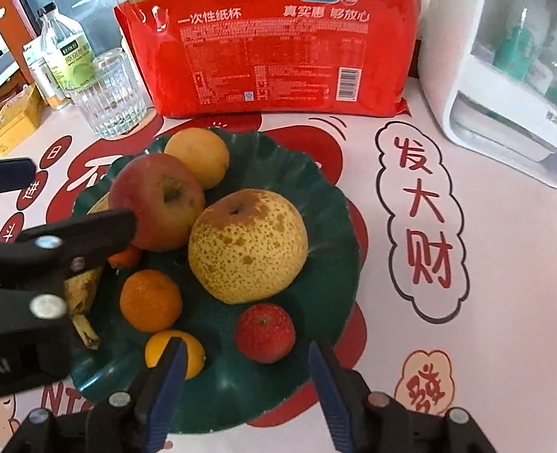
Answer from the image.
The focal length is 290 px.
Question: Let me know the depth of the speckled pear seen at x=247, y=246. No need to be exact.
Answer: ~14 cm

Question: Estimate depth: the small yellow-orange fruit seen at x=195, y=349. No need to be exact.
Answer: ~14 cm

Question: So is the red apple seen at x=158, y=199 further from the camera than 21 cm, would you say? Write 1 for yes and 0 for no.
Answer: 0

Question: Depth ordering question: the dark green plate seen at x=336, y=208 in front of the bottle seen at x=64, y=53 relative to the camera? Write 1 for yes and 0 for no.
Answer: 1

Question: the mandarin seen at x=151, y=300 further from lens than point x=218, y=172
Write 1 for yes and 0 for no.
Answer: 0

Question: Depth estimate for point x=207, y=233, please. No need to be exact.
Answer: ~15 cm

